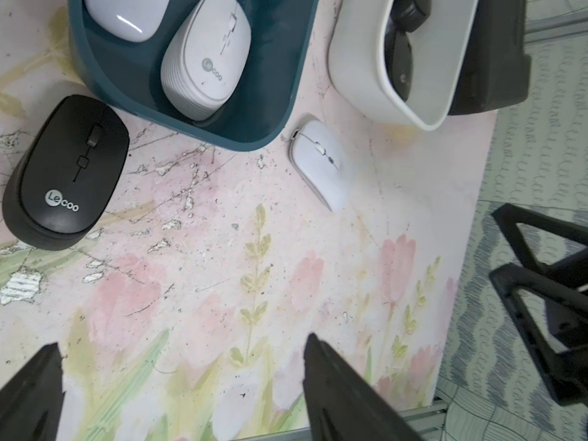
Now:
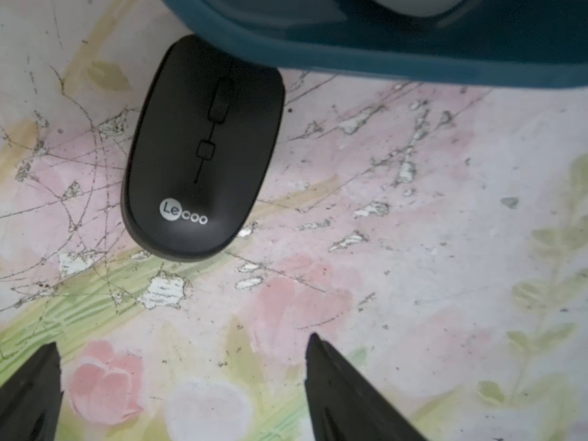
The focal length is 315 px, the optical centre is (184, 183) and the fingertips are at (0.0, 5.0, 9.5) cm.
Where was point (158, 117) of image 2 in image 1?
[53, 136]
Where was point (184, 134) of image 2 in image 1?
[70, 149]
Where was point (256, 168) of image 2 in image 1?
[109, 184]
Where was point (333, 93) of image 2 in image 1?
[153, 150]
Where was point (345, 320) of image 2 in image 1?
[156, 306]
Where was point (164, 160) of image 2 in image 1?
[53, 163]
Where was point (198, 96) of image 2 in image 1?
[80, 129]
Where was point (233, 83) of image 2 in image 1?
[102, 127]
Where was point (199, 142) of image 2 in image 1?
[79, 156]
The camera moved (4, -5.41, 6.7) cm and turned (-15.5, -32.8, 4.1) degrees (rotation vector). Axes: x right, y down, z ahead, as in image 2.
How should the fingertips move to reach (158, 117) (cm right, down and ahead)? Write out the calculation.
In image 1: (53, 136)
Lens distortion: small
Corrected for the turn = (53, 136) rotated by (15.5, 32.8, -4.1) degrees = (233, 51)
Parallax in x = 233 − 158 = 75 px
Pixels from centre = 233 − 184 = 49 px
Depth = (focal length × move right − pixels from centre × move ahead) ÷ parallax = (315 × 4 − 49 × 6.7) ÷ 75 = (1260 − 328.3) ÷ 75 = 931.7 ÷ 75 = 12.4 cm
Right of the camera ≈ -1.0 cm
Down from the camera ≈ -2.4 cm
Offset = (right, down, depth) − fingertips = (-1.0, -2.4, 12.4) − (0.0, 5.0, 9.5) = (-1.0, -7.4, 2.9) cm
Is that point where the fingertips would close? no
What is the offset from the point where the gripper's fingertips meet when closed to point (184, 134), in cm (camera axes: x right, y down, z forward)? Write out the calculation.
In image 1: (70, 149)
Lens distortion: small
Corrected for the turn = (70, 149) rotated by (15.5, 32.8, -4.1) degrees = (250, 61)
Parallax in y = 61 − 134 = -73 px
Pixels from centre = 61 − 183 = -122 px
Depth = (focal length × move down − pixels from centre × move ahead) ÷ parallax = (315 × (-5.41) − (-122) × 6.7) ÷ (-73) = (-1704.15 − (-817.4)) ÷ (-73) = -886.75 ÷ (-73) = 12.1 cm
Right of the camera = (x − centre x) × depth ÷ focal length = (184 − 184) × 12.1 ÷ 315 = 0.0 cm
Down from the camera = (y − centre y) × depth ÷ focal length = (134 − 183) × 12.1 ÷ 315 = -1.9 cm
Offset = (right, down, depth) − fingertips = (0.0, -1.9, 12.1) − (0.0, 5.0, 9.5) = (0.0, -6.9, 2.6) cm
Is that point where the fingertips would close? no
